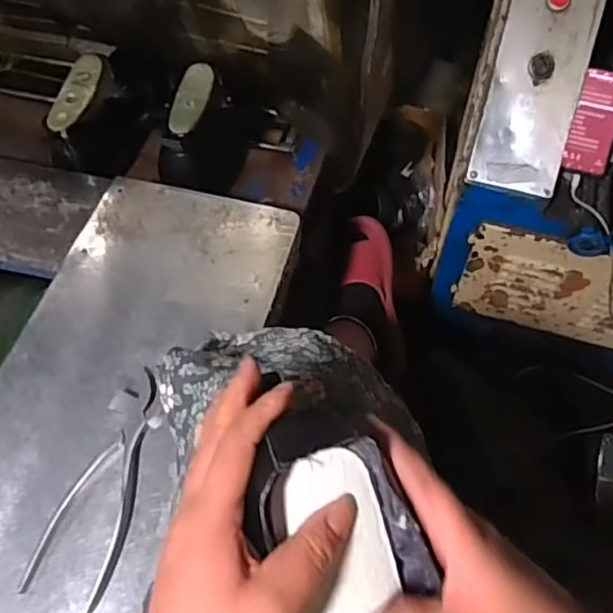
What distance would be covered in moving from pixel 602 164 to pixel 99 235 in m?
0.697

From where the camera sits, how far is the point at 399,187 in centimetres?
116.1

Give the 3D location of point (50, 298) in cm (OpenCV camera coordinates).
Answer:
(-24.6, -1.4, 63.2)

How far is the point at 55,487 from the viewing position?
0.561 meters

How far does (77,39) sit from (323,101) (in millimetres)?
577

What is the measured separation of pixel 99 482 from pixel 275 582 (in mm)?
322

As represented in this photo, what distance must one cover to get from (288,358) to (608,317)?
738mm

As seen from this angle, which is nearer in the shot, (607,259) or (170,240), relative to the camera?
(170,240)

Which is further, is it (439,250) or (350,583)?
(439,250)

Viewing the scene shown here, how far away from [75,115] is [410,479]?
1.938ft

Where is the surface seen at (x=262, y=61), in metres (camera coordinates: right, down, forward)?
(-0.058, -0.370, 0.872)

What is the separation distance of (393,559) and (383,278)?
1.960 ft

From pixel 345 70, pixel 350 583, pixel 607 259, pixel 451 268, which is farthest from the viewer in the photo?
pixel 451 268

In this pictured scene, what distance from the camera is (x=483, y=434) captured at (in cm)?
114.8

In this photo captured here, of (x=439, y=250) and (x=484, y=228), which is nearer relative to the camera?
(x=484, y=228)

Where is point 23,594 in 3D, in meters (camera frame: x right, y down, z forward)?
(-0.217, 0.223, 0.530)

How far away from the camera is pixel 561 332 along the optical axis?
1.108 meters

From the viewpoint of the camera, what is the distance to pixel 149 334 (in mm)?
614

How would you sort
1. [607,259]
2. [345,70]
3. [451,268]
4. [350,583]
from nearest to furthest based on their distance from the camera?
1. [350,583]
2. [345,70]
3. [607,259]
4. [451,268]

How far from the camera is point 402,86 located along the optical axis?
3.885ft

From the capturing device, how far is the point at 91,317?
2.038 ft

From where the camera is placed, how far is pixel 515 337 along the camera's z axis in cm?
121.5

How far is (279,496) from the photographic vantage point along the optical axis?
1.021 feet
